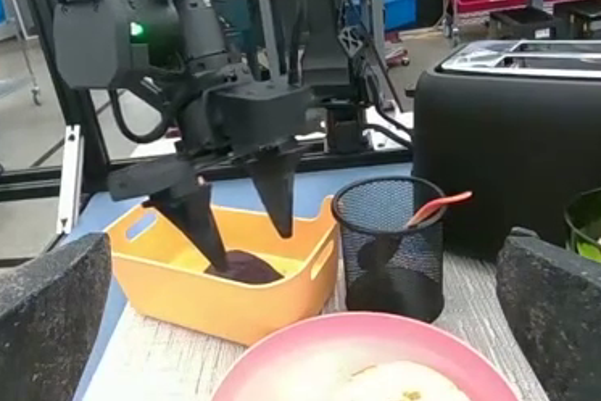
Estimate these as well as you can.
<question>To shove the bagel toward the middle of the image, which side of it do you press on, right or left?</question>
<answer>Right.</answer>
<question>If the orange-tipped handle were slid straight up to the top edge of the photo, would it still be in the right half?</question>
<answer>Yes.</answer>
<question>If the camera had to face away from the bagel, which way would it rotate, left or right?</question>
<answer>Left.</answer>
